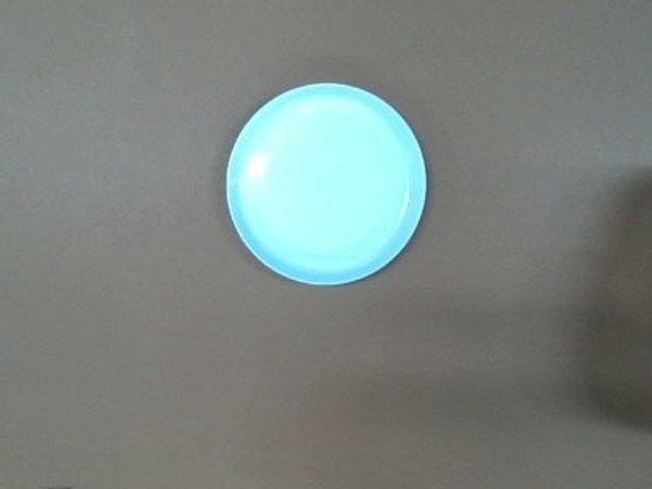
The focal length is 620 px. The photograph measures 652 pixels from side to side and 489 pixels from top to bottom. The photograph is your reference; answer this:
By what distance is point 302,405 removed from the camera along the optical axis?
0.610 metres

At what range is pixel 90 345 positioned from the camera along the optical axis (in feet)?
1.971

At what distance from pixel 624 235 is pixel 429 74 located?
0.244m

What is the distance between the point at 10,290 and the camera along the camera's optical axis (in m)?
0.596

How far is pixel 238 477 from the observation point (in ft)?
2.003

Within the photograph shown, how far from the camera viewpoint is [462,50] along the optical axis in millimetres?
600

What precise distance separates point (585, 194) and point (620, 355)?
0.163m

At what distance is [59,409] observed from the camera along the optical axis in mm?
602

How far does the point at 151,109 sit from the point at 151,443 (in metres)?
0.330

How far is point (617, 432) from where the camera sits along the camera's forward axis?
2.034ft

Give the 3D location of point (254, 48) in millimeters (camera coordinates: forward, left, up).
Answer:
(595, 68, 183)

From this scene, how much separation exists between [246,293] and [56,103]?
10.14 inches

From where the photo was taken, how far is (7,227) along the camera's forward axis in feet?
1.948

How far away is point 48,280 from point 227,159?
214 mm

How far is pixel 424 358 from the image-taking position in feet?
2.005

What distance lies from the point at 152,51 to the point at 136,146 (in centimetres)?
8.9

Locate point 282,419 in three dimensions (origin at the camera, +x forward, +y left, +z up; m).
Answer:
(0.610, 0.044, -0.176)

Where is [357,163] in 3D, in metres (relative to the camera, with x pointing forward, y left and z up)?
(0.595, -0.029, 0.075)
